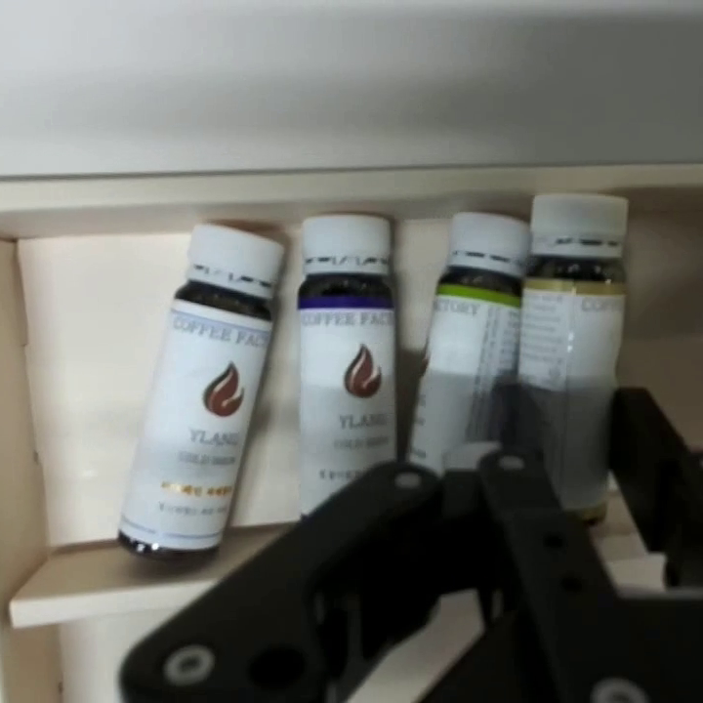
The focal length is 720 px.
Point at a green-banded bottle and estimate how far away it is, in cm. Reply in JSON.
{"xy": [466, 333], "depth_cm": 17.0}
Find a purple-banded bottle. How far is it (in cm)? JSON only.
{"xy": [346, 371], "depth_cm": 17.2}
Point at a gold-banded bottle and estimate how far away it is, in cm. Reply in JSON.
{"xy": [577, 333], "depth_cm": 15.8}
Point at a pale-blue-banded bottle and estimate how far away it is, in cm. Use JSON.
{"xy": [197, 421], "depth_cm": 16.7}
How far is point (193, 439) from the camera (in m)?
0.17
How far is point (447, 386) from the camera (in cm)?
17.1
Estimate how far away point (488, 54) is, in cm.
19.4
